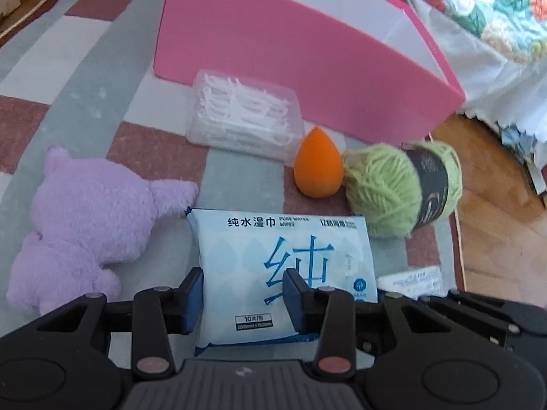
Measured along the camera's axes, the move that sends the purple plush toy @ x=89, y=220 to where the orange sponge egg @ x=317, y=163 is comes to 133 mm right, 38 mm up and 76 mm forward.
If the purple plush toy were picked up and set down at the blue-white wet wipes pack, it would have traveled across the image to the right.
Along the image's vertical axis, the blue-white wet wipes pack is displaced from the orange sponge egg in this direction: down.
